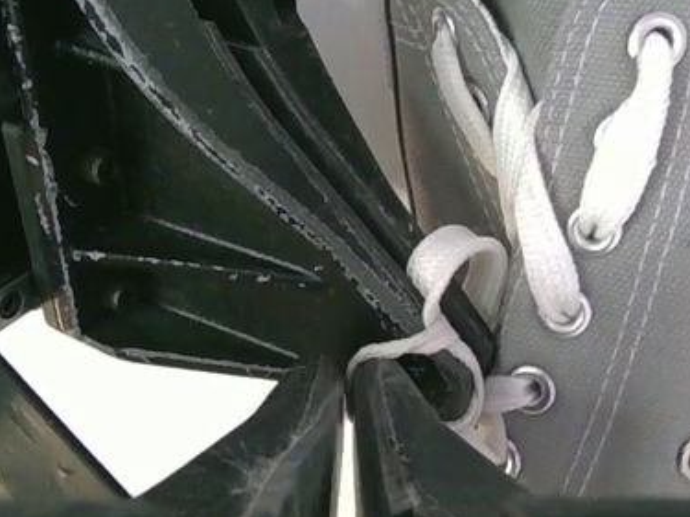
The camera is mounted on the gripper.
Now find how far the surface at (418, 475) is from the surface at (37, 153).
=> 90 millimetres.
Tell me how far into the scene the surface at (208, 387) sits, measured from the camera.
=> 291 millimetres.
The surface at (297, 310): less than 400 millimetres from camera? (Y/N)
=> Y.
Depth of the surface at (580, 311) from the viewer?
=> 145 millimetres.
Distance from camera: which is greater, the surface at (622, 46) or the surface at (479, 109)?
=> The surface at (479, 109).
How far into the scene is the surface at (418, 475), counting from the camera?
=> 88 millimetres.
